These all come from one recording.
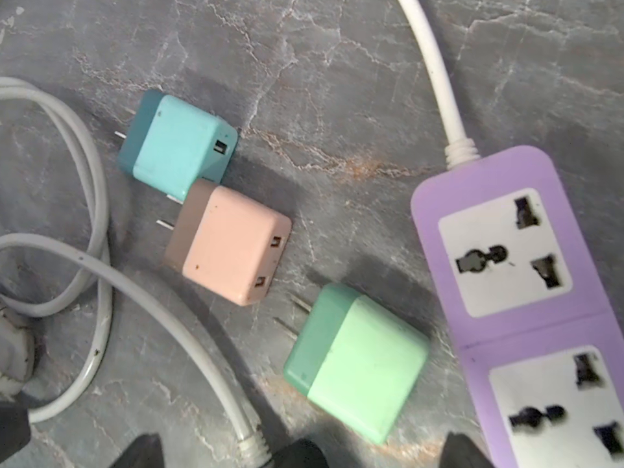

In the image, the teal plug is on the left.
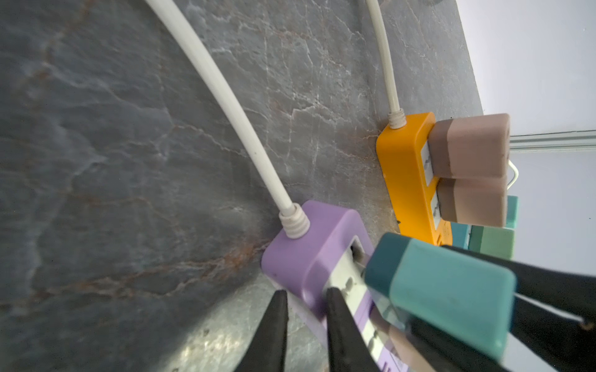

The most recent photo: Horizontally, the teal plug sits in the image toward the right.
